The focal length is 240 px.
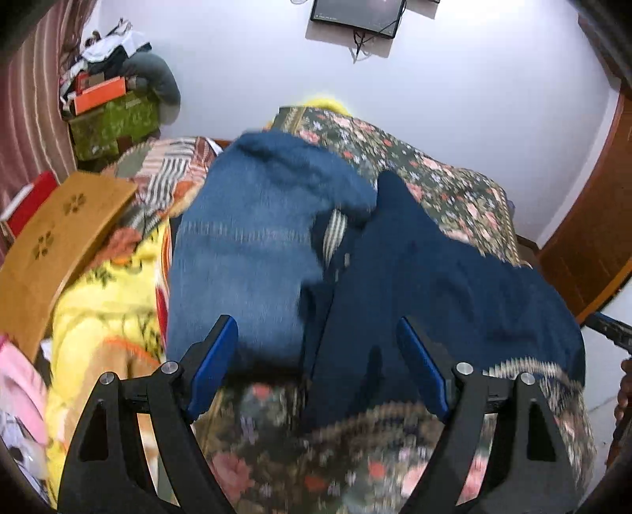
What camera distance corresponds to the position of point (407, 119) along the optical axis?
3.549 ft

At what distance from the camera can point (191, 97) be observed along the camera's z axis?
101.8cm

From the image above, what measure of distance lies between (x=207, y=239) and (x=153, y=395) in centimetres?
15.1

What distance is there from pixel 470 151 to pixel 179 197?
1481 millimetres

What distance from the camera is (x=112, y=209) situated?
371mm

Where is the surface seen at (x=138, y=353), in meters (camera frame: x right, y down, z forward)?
(-0.202, 0.112, 0.202)

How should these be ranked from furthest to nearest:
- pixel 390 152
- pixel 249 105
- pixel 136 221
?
pixel 249 105 → pixel 390 152 → pixel 136 221

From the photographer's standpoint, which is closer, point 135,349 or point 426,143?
point 135,349

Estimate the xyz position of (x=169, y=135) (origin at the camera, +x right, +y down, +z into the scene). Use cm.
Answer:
(-93.1, -74.6, 118.6)

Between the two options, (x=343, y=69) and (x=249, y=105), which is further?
(x=249, y=105)

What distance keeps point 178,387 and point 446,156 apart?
5.001ft

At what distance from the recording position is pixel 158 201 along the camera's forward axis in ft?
1.828

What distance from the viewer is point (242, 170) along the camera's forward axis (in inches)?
9.69

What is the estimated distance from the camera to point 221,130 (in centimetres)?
118.2

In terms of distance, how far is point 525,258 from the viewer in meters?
1.428

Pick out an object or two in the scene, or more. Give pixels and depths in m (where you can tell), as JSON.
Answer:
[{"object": "orange box", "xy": [98, 92]}, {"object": "floral bedspread", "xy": [446, 185], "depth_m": 0.516}]

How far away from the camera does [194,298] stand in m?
0.153

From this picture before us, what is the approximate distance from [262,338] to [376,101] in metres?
1.262
